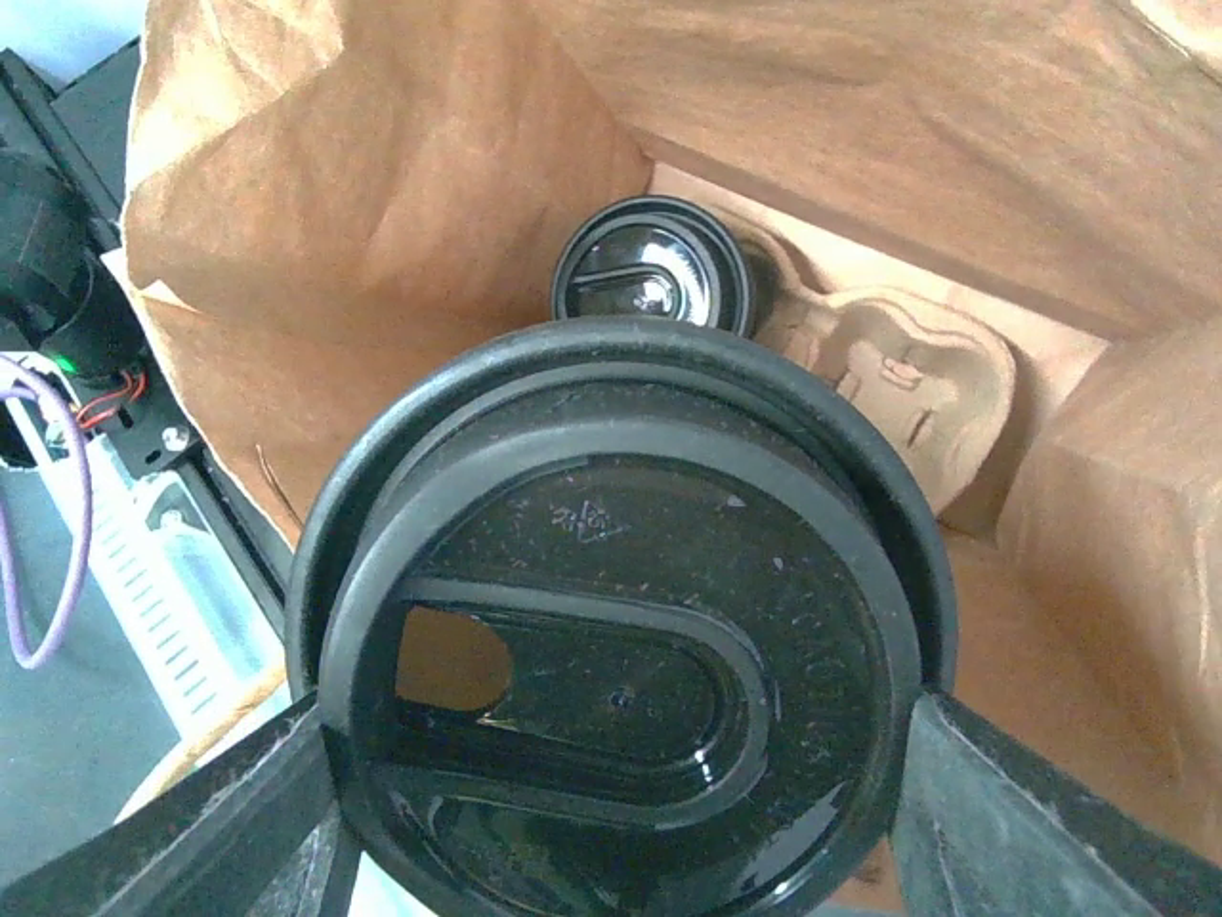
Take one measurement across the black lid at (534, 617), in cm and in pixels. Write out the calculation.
True size ≈ 8.7 cm
Endpoints: (291, 617), (951, 617)
Size in pixels = 951 − 291 = 660 px
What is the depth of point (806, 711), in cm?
9.1
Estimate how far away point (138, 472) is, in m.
0.444
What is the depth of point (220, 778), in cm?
7.0
